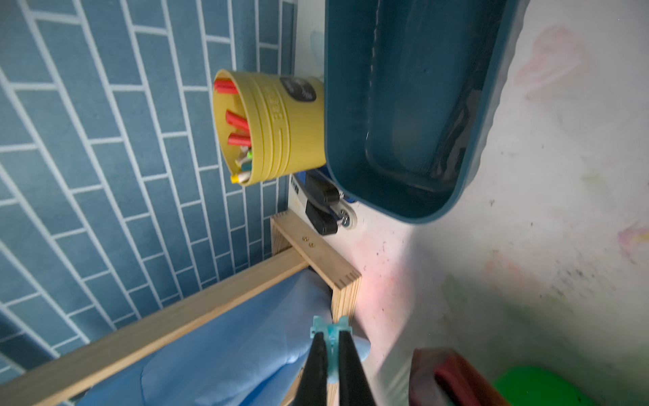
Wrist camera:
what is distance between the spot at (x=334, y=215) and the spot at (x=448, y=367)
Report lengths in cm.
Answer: Roughly 23.4 cm in a straight line.
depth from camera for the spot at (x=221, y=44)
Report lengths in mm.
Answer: I'd say 346 mm.
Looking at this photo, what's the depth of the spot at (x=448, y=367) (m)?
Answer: 0.159 m.
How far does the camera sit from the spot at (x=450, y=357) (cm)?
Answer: Close to 17.2 cm.
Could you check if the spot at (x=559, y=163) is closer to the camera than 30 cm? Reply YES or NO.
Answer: YES.
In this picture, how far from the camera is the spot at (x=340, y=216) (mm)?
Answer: It's about 369 mm away.
